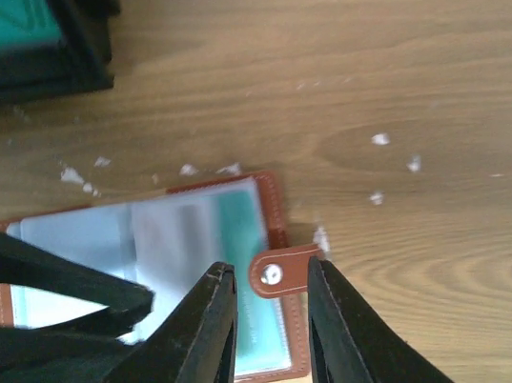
(1) Please estimate the fingertips' distance from the teal credit card at (7,13). I need it in cm. Leave out the unit.
Solution: 20.2
(2) Please estimate the fingertips' distance from the card holder at (291,316). I need it in cm. Leave out the unit.
Solution: 10.4
